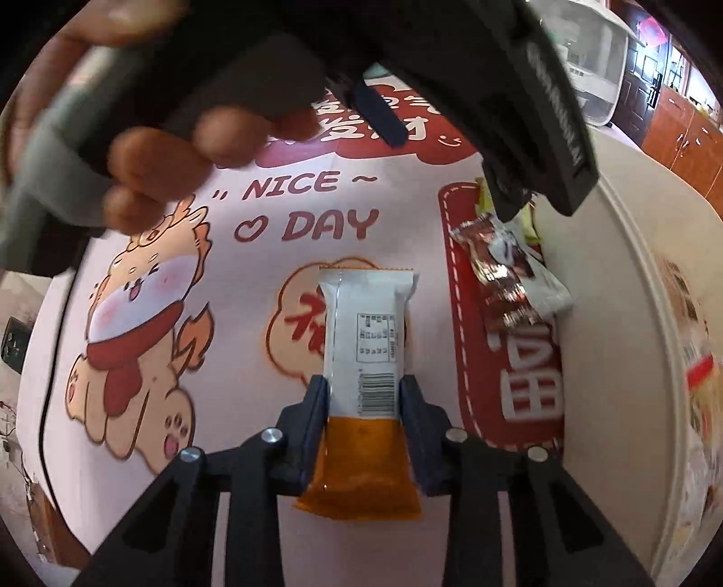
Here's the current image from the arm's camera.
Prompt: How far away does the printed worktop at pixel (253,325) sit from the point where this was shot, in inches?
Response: 6.3 inches

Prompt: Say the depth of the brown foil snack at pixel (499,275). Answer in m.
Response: 0.139 metres

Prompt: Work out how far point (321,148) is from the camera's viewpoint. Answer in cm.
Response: 25.5 centimetres

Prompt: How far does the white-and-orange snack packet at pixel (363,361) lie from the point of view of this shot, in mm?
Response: 115 millimetres

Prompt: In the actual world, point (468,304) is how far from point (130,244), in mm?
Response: 348 millimetres

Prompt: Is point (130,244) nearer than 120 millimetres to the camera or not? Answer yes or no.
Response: no

